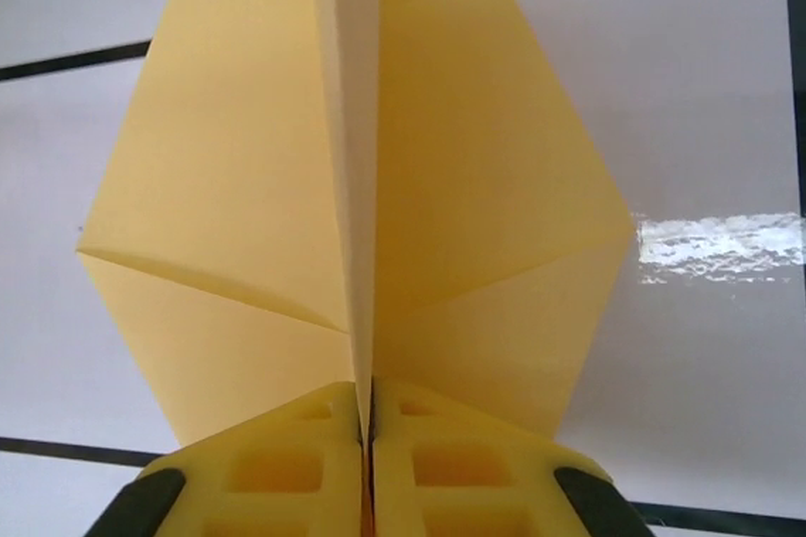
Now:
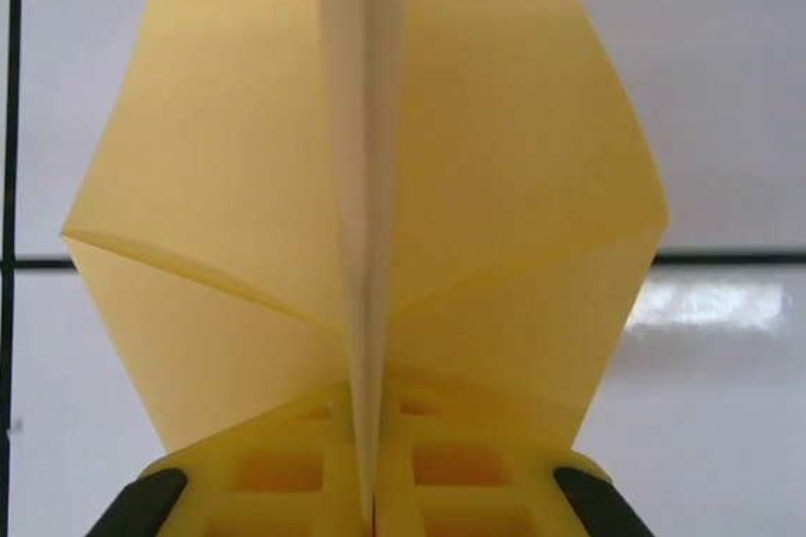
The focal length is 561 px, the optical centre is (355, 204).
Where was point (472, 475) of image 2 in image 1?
on the gripper
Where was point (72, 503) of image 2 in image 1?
[13, 302]
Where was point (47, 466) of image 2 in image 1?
out of view
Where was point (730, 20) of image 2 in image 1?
out of view
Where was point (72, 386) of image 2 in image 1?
[6, 191]
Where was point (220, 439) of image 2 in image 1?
on the gripper
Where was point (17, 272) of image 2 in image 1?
out of view
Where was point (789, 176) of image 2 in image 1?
out of view
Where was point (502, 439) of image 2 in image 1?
on the gripper
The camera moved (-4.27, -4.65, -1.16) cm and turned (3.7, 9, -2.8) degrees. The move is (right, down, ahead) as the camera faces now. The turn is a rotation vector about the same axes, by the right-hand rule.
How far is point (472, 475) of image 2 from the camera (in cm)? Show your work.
Match in image 1: it moves with the camera, so can't triangulate
Estimated depth ≈ 7.0 cm
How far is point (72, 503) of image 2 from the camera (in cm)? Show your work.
Match in image 1: (13, 302)
Lens distortion: small
Corrected for the turn = (13, 302) rotated by (-3.7, -9, 2.8) degrees = (-134, 333)
Parallax in x = -134 − 72 = -206 px
Pixels from centre = -134 − 355 = -489 px
Depth = (focal length × move right − pixels from centre × move ahead) / parallax = (561 × (-4.27) − (-489) × (-1.16)) / (-206) = (-2395.47 − 567.24) / (-206) = -2962.71 / (-206) = 14.4 cm
